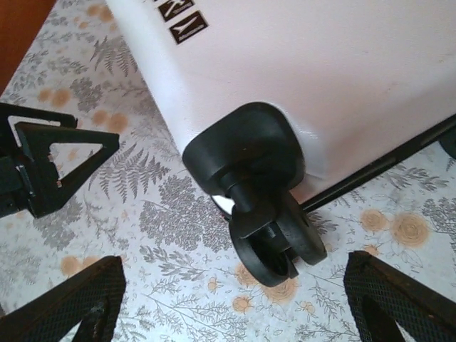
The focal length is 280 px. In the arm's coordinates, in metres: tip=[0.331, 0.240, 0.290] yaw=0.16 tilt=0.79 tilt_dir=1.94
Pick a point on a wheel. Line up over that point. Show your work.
Wheel: pixel (274, 242)
Spot straight below the gripper: (263, 263)
Error right in the picture ≈ 0.007 m
Error up in the picture ≈ 0.013 m
Picture right, in the arm's axes = (cos(yaw), sin(yaw)) = (cos(0.16), sin(0.16)) = (0.987, 0.159)
Picture up, in the arm's axes = (-sin(yaw), cos(yaw)) = (-0.159, 0.987)
Move = error right * picture right + error up * picture up = 0.007 * (0.987, 0.159) + 0.013 * (-0.159, 0.987) = (0.005, 0.014) m
Target = tip + move = (0.331, 0.240) + (0.005, 0.014) = (0.336, 0.254) m
Length of the move = sqrt(0.005^2 + 0.014^2) = 0.015 m
Lined up already (within 0.02 m)? 0.015 < 0.02, so yes
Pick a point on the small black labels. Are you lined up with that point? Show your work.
Small black labels: pixel (187, 30)
Spot straight below the gripper: (263, 263)
Error right in the picture ≈ -0.046 m
Error up in the picture ≈ 0.167 m
Picture right, in the arm's axes = (cos(yaw), sin(yaw)) = (cos(0.16), sin(0.16)) = (0.987, 0.159)
Picture up, in the arm's axes = (-sin(yaw), cos(yaw)) = (-0.159, 0.987)
Move = error right * picture right + error up * picture up = -0.046 * (0.987, 0.159) + 0.167 * (-0.159, 0.987) = (-0.072, 0.158) m
Target = tip + move = (0.331, 0.240) + (-0.072, 0.158) = (0.259, 0.398) m
Length of the move = sqrt((-0.072)^2 + 0.158^2) = 0.174 m
Lined up (within 0.02 m)? 0.174 >= 0.02, so no
